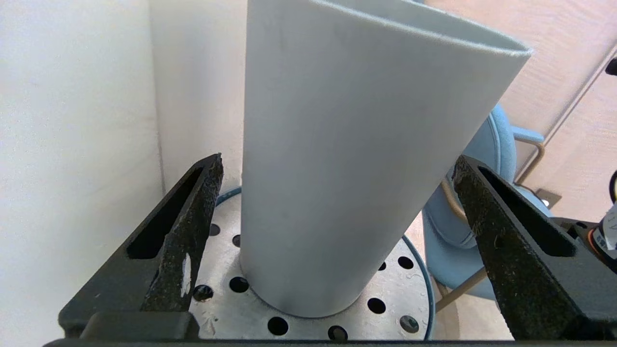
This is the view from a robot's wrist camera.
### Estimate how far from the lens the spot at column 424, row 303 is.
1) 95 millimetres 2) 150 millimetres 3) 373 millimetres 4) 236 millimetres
2

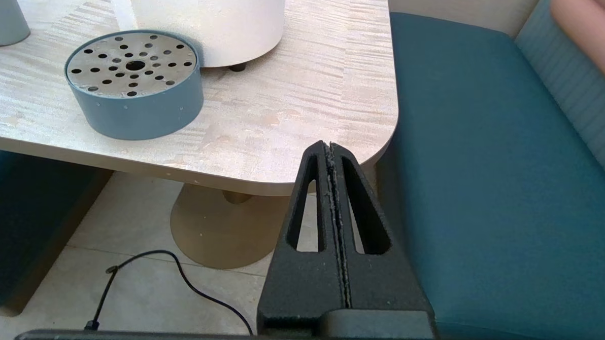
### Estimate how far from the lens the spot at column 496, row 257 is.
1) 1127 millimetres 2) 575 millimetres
2

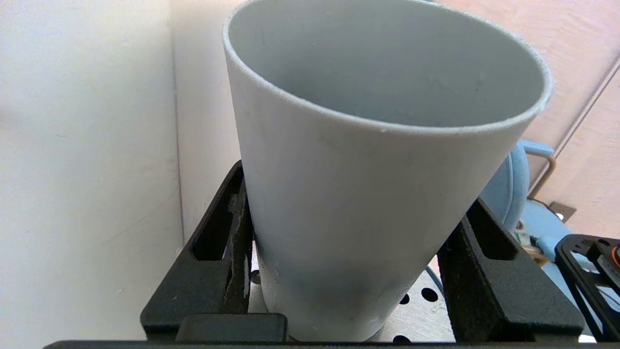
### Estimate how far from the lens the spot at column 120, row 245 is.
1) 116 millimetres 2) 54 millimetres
1

